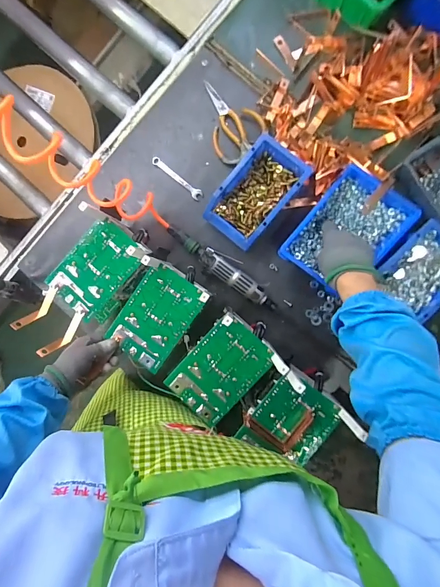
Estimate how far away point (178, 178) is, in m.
0.680
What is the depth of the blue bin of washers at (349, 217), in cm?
59.9
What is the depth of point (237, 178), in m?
0.594
